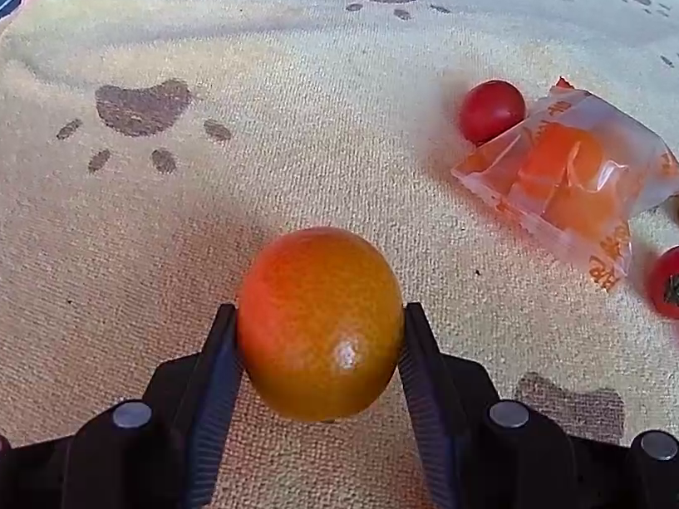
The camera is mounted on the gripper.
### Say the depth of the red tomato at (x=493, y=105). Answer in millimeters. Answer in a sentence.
The distance from the camera to the red tomato at (x=493, y=105) is 203mm.

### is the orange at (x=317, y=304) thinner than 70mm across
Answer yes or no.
Yes

